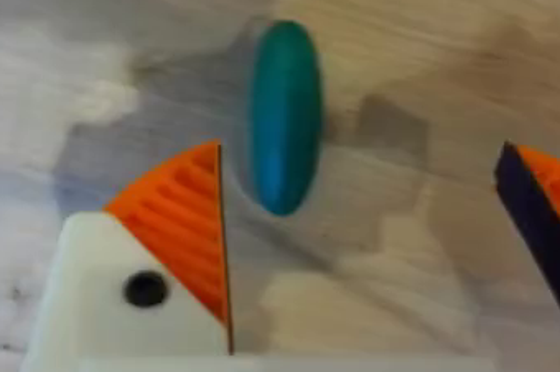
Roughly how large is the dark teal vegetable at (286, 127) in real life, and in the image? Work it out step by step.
Real span ≈ 8.7 cm
Endpoints: (286, 22), (286, 213)
Span in the image = 213 - 22 = 191 px
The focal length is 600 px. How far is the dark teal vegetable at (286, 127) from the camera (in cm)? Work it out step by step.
Distance = focal length * real span / span in the image = 600 * 8.7 / 191 = 27.3 cm
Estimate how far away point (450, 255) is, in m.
0.329
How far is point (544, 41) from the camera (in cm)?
32.1
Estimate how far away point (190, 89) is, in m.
0.281
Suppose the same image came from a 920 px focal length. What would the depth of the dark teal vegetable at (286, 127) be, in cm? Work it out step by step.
Distance = focal length * real span / span in the image = 920 * 8.7 / 191 = 41.9 cm
